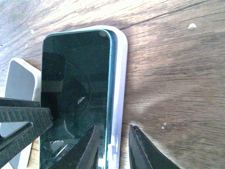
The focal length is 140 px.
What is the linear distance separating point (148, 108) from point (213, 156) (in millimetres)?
46

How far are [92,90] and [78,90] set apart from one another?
0.014 m

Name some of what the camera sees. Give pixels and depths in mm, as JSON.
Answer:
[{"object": "phone", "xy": [77, 70], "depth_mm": 116}, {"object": "case", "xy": [121, 70], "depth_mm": 102}]

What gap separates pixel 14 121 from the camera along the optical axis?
0.102 metres

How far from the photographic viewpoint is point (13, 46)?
0.686ft

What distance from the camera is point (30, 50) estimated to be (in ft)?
0.600

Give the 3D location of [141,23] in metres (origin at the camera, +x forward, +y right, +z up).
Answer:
(0.101, 0.022, 0.045)

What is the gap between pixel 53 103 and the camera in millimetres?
130

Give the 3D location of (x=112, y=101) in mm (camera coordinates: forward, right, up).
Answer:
(105, 0, -13)

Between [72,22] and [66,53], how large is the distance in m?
0.040

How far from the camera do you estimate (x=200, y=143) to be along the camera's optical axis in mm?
83

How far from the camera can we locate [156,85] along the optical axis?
9.6 cm

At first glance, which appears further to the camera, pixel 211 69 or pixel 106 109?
pixel 106 109

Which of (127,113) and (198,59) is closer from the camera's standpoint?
(198,59)

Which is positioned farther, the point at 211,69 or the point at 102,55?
the point at 102,55

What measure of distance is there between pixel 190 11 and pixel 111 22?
58 mm

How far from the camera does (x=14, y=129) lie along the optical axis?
0.605 ft

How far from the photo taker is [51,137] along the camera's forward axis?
0.130 m
